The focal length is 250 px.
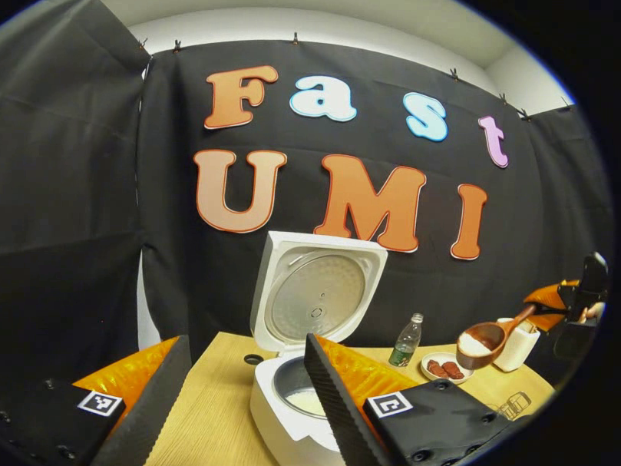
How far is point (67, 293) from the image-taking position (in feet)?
1.137

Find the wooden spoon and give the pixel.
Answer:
(479,342)

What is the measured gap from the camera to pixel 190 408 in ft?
1.068

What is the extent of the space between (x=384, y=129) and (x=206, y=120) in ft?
2.001

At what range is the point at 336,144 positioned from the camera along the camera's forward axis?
0.732 meters

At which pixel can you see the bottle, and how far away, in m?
[405,341], 0.529 m

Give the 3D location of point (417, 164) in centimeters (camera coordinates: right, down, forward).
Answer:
(37.5, -25.3, 74.5)

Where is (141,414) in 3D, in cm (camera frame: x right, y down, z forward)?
(-5.5, 7.8, 4.9)

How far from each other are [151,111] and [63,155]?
47.5 cm

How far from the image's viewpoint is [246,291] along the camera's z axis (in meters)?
0.771

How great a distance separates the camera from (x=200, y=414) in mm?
318

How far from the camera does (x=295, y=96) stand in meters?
0.724

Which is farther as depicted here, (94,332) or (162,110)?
(162,110)

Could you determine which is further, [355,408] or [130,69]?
[130,69]

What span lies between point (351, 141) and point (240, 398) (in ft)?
2.786

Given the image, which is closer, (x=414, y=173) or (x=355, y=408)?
(x=355, y=408)

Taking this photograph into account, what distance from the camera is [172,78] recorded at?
698 millimetres

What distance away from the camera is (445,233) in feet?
2.492

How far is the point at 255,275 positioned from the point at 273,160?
1.372ft

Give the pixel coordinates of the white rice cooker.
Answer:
(291, 432)
